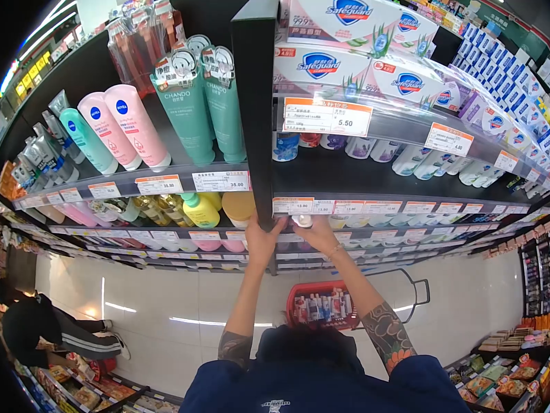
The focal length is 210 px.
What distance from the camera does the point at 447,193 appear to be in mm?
468

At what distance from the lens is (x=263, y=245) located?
0.462 m

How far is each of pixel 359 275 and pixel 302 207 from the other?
0.632 ft

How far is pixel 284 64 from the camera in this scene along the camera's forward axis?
16.3 centimetres

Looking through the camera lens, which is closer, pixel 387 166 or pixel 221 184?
pixel 221 184

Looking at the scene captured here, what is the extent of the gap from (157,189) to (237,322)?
31.0cm

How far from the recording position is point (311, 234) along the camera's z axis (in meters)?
0.459

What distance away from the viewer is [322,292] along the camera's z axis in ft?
4.070

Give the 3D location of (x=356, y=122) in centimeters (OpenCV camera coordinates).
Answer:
(8.7, -9.3, 20.5)

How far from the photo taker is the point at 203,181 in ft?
1.075

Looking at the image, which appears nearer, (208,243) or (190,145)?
(190,145)

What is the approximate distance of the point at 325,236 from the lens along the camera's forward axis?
0.447m

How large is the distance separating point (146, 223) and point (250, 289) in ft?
1.377

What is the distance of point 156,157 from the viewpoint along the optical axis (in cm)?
29.2

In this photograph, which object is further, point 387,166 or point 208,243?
point 208,243

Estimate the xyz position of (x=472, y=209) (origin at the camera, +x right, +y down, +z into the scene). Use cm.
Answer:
(56.5, -0.2, 41.0)

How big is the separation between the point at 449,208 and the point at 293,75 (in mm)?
516

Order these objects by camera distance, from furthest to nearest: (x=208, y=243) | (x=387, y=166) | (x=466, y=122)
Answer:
1. (x=208, y=243)
2. (x=387, y=166)
3. (x=466, y=122)

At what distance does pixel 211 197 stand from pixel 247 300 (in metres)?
0.275

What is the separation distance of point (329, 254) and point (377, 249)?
1.932 feet

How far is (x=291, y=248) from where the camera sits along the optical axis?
862 millimetres

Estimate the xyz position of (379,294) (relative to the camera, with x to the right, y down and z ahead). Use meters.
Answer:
(0.217, 0.187, 0.379)

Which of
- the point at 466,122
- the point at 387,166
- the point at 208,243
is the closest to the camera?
the point at 466,122
